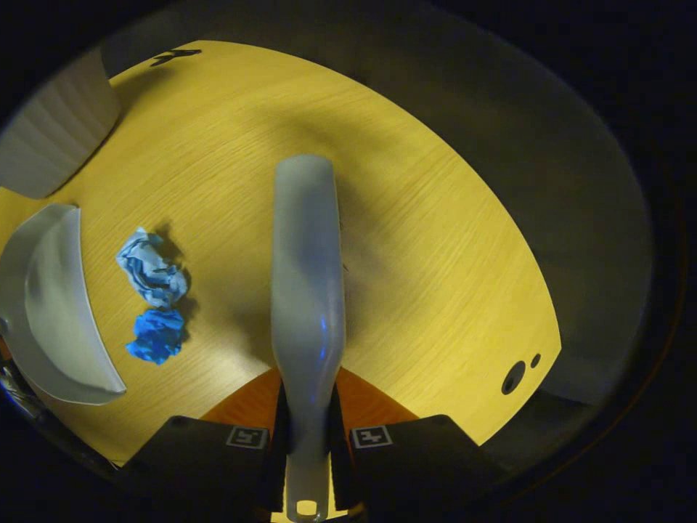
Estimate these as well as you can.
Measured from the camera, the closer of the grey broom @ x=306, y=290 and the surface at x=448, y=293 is the grey broom @ x=306, y=290.
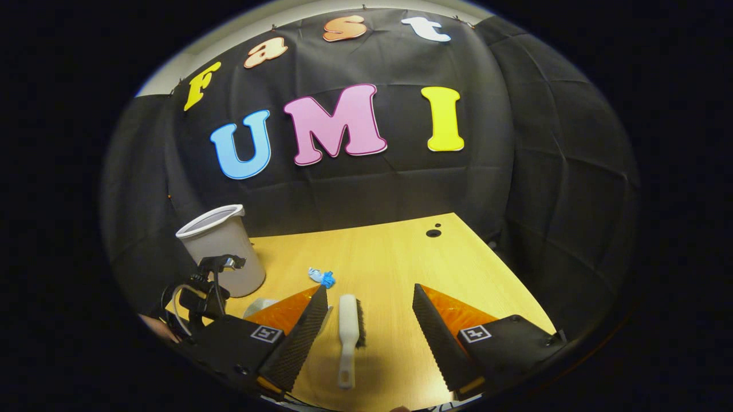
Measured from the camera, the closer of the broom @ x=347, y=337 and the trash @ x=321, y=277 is the broom.
